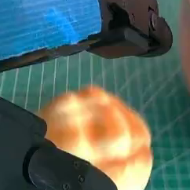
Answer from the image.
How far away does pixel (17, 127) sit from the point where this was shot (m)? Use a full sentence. In this image, the depth of pixel (17, 127) is roughly 0.093 m.
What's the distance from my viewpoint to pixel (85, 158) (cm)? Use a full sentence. In this image, the depth of pixel (85, 158) is roughly 15.2 cm.
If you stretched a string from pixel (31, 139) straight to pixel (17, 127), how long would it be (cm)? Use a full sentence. Pixel (31, 139) and pixel (17, 127) are 0.6 cm apart.
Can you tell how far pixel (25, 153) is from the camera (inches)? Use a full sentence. Seen from the camera, pixel (25, 153) lies at a depth of 3.7 in.
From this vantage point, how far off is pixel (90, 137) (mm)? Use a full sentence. The range from the camera to pixel (90, 137) is 158 mm.
